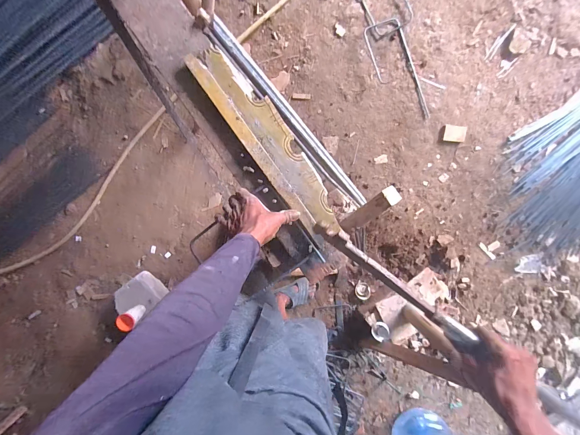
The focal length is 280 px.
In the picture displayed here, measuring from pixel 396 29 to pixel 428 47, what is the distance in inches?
6.17

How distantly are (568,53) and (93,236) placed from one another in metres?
2.44

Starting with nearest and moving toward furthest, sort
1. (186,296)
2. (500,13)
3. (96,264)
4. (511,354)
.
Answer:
(186,296) < (511,354) < (500,13) < (96,264)

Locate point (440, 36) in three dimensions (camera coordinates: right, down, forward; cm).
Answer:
(64.2, -77.5, 121.2)

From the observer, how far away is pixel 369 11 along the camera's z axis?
1236mm

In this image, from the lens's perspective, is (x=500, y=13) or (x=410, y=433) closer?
(x=500, y=13)

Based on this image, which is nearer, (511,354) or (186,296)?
(186,296)

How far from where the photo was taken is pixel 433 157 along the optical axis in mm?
1291

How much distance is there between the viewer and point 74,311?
5.189ft

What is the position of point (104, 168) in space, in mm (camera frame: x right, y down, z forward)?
(-981, -257, 1498)

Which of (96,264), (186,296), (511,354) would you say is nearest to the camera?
(186,296)

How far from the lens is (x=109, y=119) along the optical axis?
1.42 metres

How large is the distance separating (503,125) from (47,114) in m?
2.23

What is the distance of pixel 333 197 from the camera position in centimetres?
57.4

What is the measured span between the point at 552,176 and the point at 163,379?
172.1 cm

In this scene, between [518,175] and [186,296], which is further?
[518,175]

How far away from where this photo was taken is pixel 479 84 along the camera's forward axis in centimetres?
126.3

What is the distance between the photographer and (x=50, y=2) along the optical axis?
68.13 inches

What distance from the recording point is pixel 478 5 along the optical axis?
1.22 m

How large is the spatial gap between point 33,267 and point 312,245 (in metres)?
1.68

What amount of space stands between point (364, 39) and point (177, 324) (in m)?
1.37

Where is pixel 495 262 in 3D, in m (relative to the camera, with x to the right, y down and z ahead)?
(0.990, 0.215, 1.366)

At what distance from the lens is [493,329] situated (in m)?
1.42
